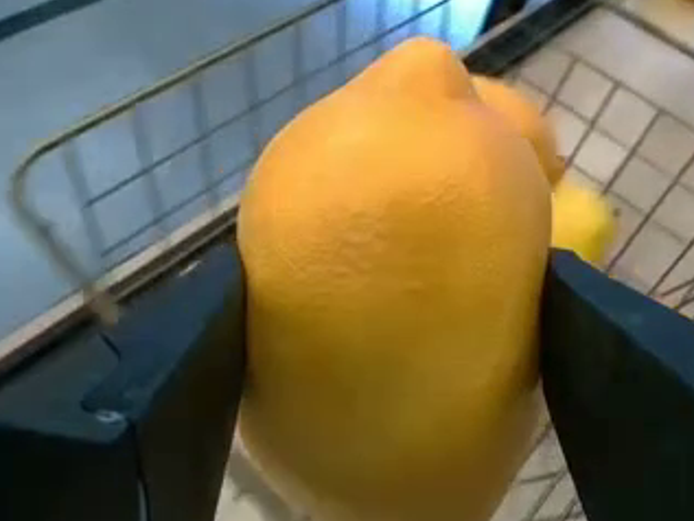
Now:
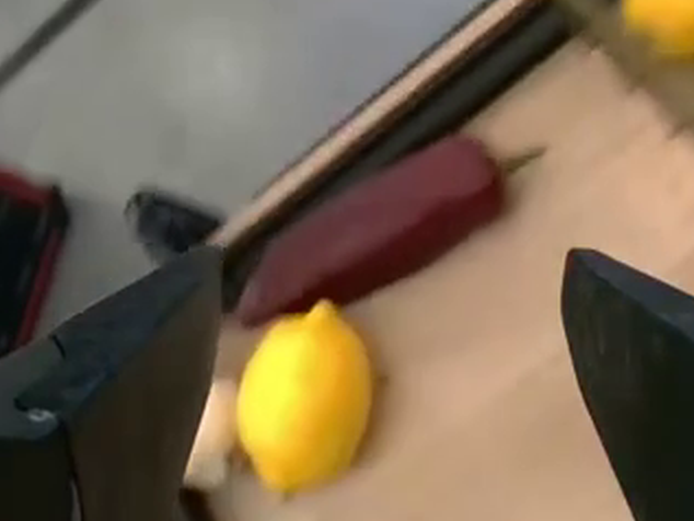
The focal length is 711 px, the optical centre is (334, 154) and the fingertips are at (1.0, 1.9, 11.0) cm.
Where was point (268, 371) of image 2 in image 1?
out of view
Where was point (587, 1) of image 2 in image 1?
[116, 316]
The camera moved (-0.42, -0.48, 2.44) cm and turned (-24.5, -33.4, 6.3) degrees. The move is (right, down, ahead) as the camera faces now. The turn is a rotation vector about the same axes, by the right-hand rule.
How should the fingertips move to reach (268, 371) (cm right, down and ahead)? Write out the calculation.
In image 1: out of view, so can't triangulate
Depth by eye ≈ 26.4 cm
Right of the camera = (x - centre x) × depth / focal length = (268 - 334) × 26.4 / 711 = -2.5 cm
Down from the camera = (y - centre y) × depth / focal length = (371 - 154) × 26.4 / 711 = 8.1 cm
Offset = (right, down, depth) - fingertips = (-2.5, 8.1, 26.4) - (1.0, 1.9, 11.0) = (-3.5, 6.2, 15.4) cm
Would closing now pinch that exact spot? no
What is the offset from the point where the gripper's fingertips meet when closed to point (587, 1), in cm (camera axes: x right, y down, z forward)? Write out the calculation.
In image 1: (116, 316)
Lens distortion: small, but the shift is too small to rely on once the turn is undone
Depth by eye ≈ 30.1 cm
Right of the camera = (x - centre x) × depth / focal length = (587 - 334) × 30.1 / 711 = 10.7 cm
Down from the camera = (y - centre y) × depth / focal length = (1 - 154) × 30.1 / 711 = -6.5 cm
Offset = (right, down, depth) - fingertips = (10.7, -6.5, 30.1) - (1.0, 1.9, 11.0) = (9.7, -8.4, 19.1) cm
Would closing now pinch that exact spot? no
